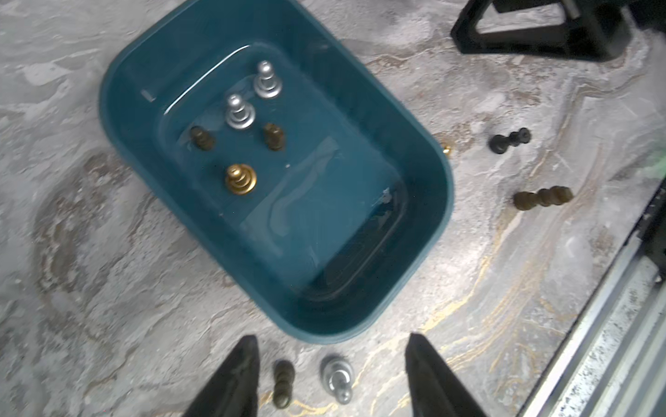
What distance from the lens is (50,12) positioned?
262 millimetres

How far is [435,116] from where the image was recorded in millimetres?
296

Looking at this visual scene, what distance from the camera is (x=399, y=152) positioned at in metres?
0.26

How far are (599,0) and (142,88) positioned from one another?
0.28 m

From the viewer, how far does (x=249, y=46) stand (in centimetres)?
27.5

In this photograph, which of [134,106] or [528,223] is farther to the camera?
[528,223]

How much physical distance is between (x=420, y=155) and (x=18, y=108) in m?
0.33

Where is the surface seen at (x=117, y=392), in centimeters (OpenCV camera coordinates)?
(-15.8, 12.5, 24.2)

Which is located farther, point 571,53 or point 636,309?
point 636,309

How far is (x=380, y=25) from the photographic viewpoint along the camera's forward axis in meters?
0.30

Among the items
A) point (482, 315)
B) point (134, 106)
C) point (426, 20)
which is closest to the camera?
point (134, 106)

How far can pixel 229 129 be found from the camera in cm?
26.7

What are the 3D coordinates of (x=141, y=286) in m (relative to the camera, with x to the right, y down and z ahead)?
(-0.150, 0.056, 0.251)

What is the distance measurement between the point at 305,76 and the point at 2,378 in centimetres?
31.3

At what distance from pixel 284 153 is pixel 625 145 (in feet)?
1.16

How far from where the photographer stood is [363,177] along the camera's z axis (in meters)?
0.28

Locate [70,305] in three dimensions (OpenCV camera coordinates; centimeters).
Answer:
(-19.9, 6.8, 24.4)

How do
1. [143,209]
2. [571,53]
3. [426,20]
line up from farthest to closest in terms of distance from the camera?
[426,20] > [143,209] > [571,53]

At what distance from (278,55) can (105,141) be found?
0.535 feet

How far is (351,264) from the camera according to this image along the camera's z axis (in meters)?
0.27

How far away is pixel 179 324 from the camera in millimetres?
252

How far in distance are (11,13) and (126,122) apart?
173 millimetres

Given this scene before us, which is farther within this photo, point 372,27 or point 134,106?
point 372,27
